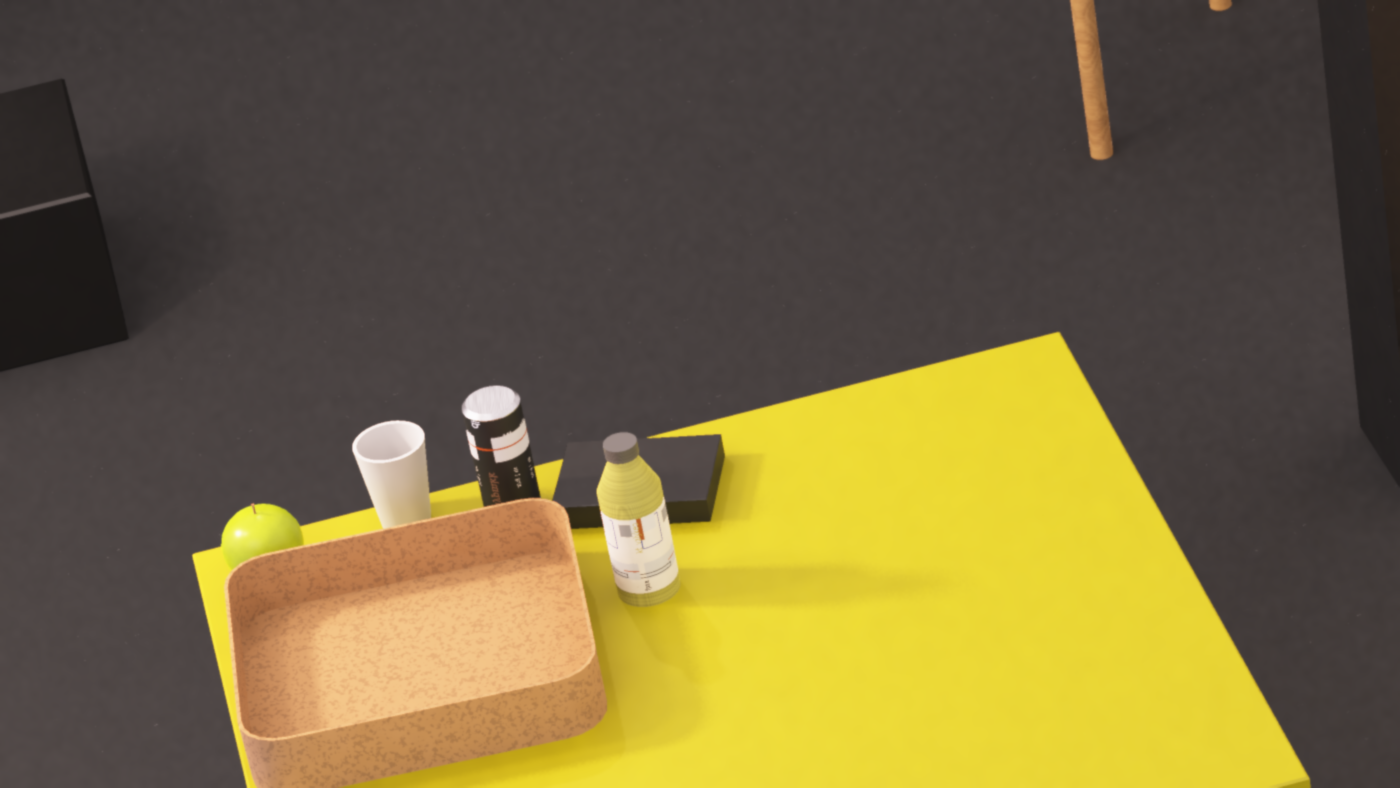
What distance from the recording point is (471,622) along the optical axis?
425.3 cm

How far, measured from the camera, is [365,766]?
4.078m

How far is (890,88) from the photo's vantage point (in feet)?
20.343

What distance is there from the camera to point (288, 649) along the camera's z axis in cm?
426.3

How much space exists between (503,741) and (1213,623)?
0.614 m

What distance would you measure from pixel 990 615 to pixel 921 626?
0.198ft

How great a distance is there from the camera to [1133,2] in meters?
6.288

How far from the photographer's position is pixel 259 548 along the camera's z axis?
4315 mm

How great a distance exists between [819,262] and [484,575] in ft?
5.348

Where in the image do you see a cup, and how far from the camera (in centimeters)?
(395, 471), 434.5 centimeters

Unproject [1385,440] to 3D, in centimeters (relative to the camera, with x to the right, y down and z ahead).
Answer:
(75.7, 5.1, 528.8)

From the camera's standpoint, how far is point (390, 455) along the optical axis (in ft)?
14.446

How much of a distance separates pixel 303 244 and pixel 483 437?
184.5 centimetres

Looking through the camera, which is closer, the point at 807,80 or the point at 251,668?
the point at 251,668

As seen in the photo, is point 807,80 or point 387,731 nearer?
point 387,731

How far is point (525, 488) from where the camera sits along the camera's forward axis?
14.229ft

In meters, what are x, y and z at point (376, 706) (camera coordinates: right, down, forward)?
(-0.282, 0.272, 4.170)

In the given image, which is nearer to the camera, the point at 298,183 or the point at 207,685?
the point at 207,685

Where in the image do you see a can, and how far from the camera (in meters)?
[500,446], 4.304 meters
